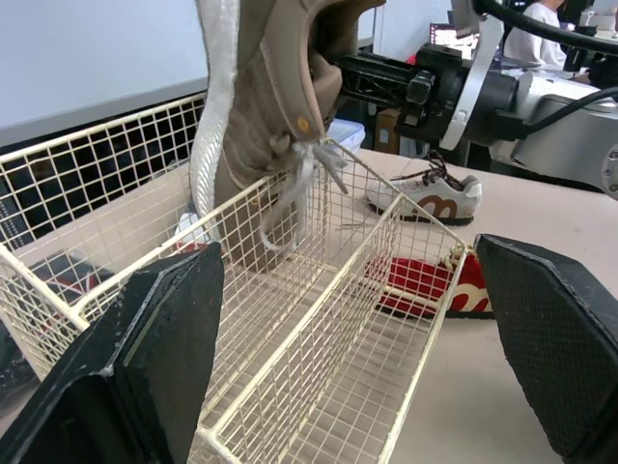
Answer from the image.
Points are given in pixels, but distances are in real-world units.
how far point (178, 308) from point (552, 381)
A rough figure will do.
7 cm
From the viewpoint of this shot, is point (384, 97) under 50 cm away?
Yes
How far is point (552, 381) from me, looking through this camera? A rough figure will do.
7 cm
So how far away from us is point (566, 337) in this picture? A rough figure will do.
7 cm
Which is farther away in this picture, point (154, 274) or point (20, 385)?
Point (20, 385)
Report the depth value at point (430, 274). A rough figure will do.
37 cm
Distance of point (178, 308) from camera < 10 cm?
Yes
